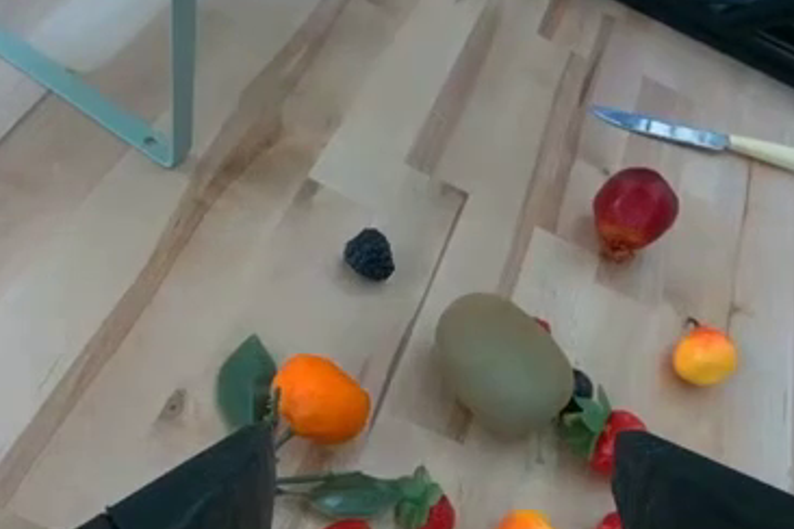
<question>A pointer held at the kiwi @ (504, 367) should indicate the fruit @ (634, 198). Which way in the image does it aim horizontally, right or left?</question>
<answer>right</answer>
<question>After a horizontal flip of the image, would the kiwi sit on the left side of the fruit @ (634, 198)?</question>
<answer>no</answer>
